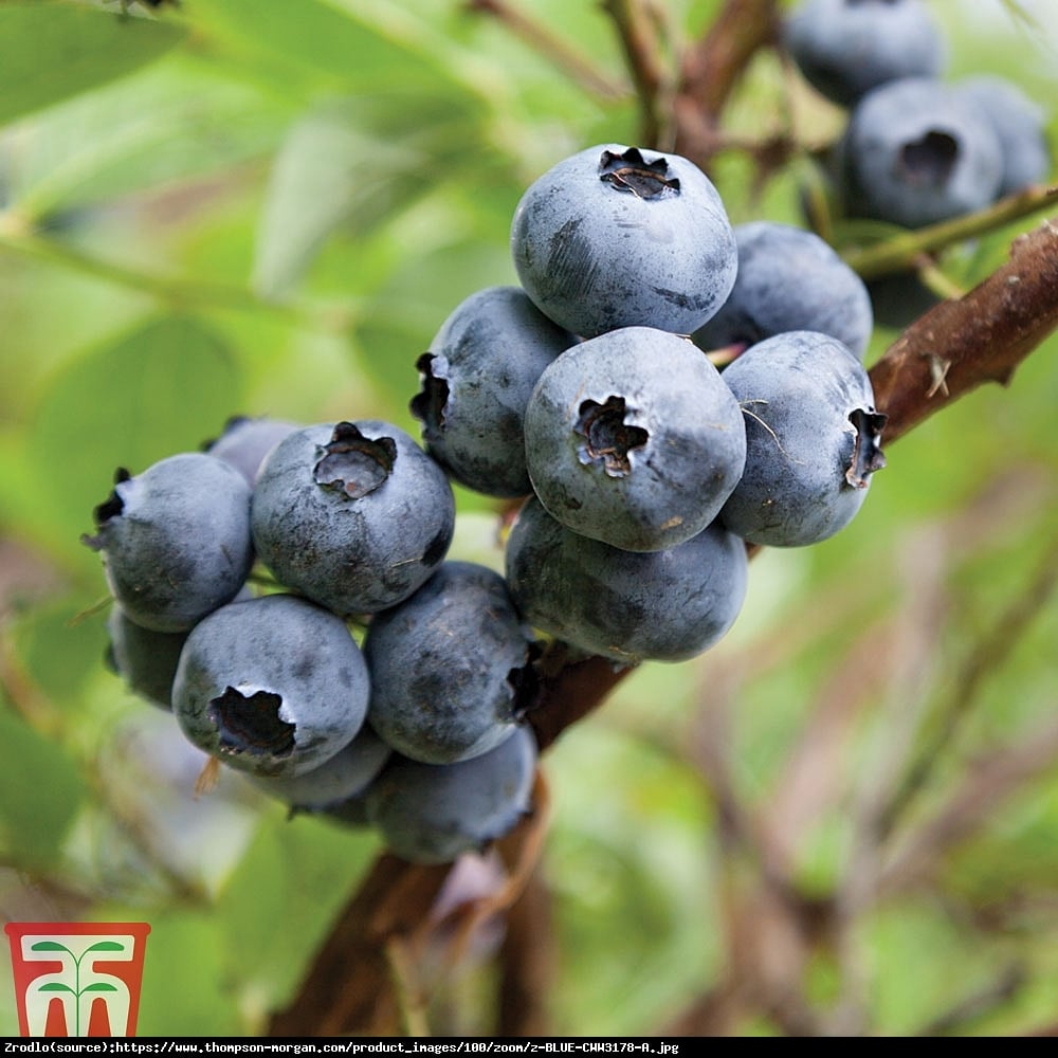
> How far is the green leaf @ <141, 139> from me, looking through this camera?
0.201 m.
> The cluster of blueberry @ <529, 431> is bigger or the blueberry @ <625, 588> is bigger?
The cluster of blueberry.
